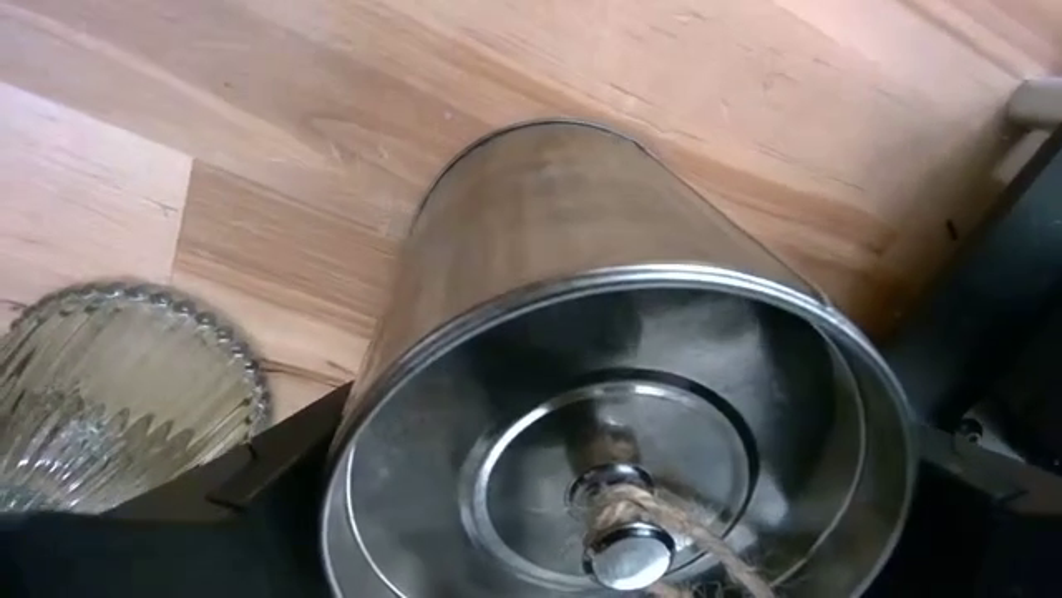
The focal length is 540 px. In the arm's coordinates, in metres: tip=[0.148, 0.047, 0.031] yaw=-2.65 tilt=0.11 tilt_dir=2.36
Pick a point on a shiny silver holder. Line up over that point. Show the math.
Shiny silver holder: at (614, 434)
Where the gripper would land: (593, 393)
Gap right in the image ≈ 0.001 m
Gap up in the image ≈ 0.010 m, after correcting for the viewing angle (in raw pixels, the point is below the landing spot)
Image right, in the arm's axes = (cos(yaw), sin(yaw)) = (cos(-2.65), sin(-2.65)) = (-0.882, -0.472)
Image up, in the arm's axes = (-sin(yaw), cos(yaw)) = (0.472, -0.882)
Move = gap right × image right + gap up × image up = 0.001 × (-0.882, -0.472) + 0.010 × (0.472, -0.882) = (0.004, -0.009) m
New position = tip + move = (0.148, 0.047) + (0.004, -0.009) = (0.152, 0.038) m
Distance to move = √(0.004² + (-0.009)²) = 0.010 m
Already lined up (within 0.02 m)? 0.010 < 0.02, so yes
